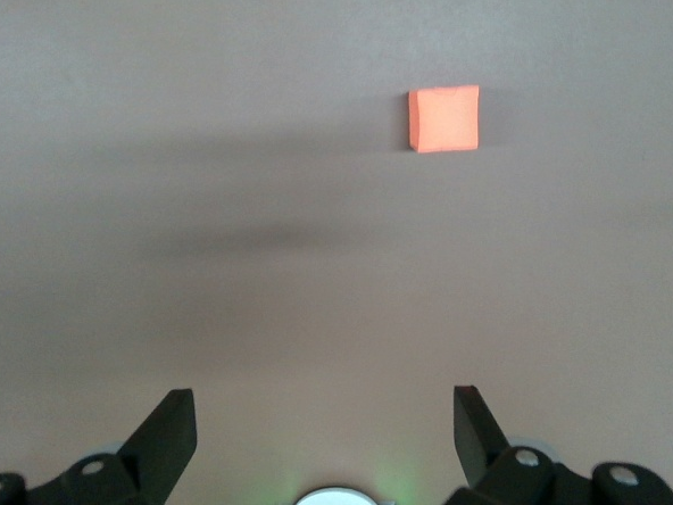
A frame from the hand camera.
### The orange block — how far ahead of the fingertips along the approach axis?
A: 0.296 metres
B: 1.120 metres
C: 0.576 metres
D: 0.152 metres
A

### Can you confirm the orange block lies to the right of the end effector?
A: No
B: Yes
B

